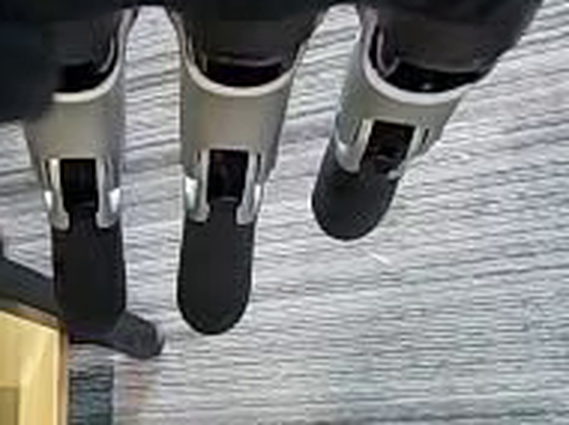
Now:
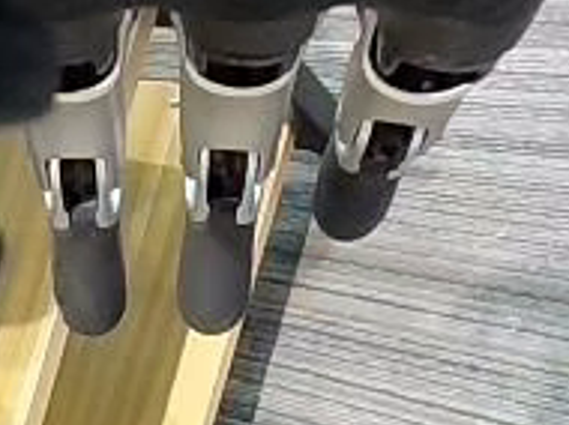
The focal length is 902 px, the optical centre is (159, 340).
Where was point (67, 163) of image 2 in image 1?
on the gripper
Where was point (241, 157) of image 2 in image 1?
on the gripper
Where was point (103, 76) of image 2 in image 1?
on the gripper
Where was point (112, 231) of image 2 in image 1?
on the gripper
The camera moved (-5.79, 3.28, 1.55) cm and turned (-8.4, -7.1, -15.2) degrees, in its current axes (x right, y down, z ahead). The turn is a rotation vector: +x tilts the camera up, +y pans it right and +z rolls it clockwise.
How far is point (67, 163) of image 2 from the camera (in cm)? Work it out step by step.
Match in image 1: it moves with the camera, so can't triangulate
Depth ≈ 13.8 cm
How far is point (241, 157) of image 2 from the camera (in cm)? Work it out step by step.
Match in image 1: it moves with the camera, so can't triangulate
Depth ≈ 14.1 cm
